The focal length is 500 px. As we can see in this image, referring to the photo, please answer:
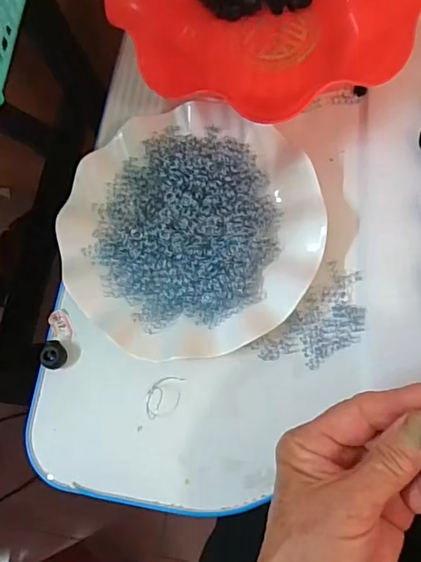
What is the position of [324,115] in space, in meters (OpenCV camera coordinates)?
(0.087, -0.125, 0.384)

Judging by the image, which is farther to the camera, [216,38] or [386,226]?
[216,38]

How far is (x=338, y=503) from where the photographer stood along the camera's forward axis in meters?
0.222

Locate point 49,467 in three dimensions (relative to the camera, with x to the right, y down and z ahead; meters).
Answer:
(-0.110, 0.127, 0.342)

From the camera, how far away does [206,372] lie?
13.40 inches

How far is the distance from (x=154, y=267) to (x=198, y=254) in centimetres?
3.3

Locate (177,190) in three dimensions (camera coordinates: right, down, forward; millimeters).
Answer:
(-23, -63, 355)

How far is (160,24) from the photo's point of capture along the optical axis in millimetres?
397

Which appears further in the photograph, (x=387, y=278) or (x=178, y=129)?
(x=178, y=129)

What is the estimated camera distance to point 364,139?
37.2 cm

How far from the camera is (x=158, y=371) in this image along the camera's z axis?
346 millimetres

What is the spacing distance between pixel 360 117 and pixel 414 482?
0.261m

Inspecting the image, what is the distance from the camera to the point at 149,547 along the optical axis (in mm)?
929

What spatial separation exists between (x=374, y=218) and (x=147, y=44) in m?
0.214

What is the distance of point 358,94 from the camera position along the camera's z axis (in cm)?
38.8

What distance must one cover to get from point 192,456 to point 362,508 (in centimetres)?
13.5

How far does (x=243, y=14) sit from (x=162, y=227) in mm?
200

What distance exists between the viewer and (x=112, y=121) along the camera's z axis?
412mm

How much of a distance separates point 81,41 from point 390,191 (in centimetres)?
39.0

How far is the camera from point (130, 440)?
339 mm

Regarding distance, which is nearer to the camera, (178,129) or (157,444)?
(157,444)
